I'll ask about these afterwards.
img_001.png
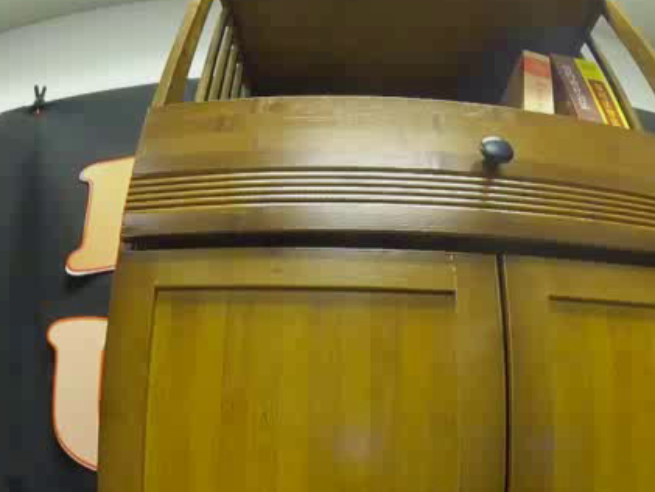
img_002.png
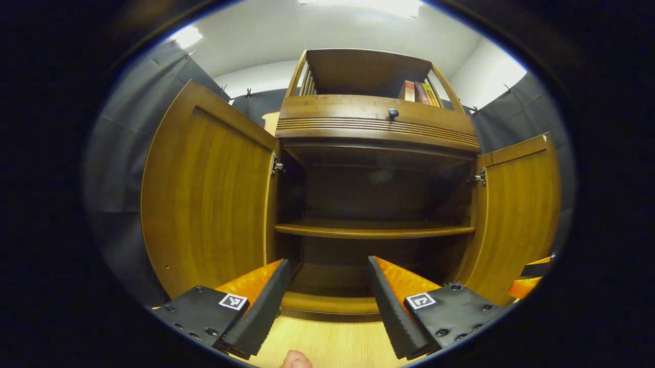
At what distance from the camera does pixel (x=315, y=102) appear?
0.400 meters from the camera.
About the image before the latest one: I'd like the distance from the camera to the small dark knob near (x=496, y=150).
0.390 meters.
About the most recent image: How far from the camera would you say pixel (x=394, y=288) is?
The depth is 0.081 meters.
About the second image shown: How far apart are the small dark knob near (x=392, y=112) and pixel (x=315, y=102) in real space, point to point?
Around 0.213 meters.
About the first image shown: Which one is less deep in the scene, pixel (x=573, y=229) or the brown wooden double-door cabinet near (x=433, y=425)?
Going with the brown wooden double-door cabinet near (x=433, y=425).
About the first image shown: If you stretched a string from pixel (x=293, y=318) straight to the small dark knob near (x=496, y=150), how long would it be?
The distance is about 0.226 meters.
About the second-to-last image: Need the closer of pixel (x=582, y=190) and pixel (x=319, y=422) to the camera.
Pixel (x=319, y=422), by the look of it.
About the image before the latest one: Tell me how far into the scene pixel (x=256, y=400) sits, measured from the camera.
Close to 0.322 meters.
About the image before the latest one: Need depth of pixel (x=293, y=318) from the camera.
Looks like 0.348 meters.
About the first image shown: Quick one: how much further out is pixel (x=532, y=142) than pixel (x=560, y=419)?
0.101 meters more distance.
